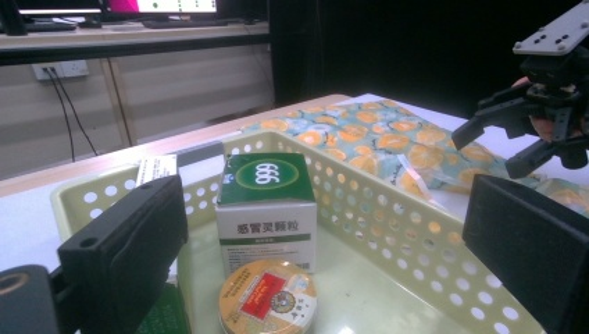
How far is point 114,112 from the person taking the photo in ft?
4.445

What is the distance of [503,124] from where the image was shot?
34.4cm

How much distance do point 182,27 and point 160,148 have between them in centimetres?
127.8

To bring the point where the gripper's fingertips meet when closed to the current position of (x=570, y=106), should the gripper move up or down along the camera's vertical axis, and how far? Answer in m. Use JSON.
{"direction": "up", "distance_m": 0.066}

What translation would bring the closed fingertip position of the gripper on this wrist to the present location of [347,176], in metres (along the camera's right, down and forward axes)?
(0.038, 0.000, 0.157)

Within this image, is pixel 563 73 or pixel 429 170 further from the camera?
pixel 429 170

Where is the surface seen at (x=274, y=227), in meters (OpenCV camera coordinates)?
(-0.016, 0.046, 0.232)

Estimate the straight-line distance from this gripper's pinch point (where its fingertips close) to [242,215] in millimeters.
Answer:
124

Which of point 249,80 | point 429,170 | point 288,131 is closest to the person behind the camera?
point 429,170

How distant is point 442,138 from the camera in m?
0.510

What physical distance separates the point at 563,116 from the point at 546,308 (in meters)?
0.313

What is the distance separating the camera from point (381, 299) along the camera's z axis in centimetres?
24.4

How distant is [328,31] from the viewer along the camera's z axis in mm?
1362

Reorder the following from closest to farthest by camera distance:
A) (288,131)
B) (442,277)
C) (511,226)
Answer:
(511,226)
(442,277)
(288,131)

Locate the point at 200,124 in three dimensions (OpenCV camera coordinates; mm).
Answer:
(-527, -238, 1687)

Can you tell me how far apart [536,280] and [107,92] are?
1.559 m

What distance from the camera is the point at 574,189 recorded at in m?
0.374

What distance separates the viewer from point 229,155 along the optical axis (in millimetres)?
291

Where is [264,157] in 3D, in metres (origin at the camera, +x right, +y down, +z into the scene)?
(-0.028, -0.009, 0.285)

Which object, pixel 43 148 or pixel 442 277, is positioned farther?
pixel 43 148

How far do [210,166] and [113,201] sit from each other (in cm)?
9.5

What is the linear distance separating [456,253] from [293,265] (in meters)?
0.120

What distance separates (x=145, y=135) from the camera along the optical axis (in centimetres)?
151.0

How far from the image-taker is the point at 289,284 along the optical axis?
0.225 meters

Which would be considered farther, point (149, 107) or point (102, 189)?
point (149, 107)

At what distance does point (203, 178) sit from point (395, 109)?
482 mm

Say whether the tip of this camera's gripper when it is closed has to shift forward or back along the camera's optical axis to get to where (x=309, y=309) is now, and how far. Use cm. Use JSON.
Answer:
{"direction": "forward", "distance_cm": 9.4}
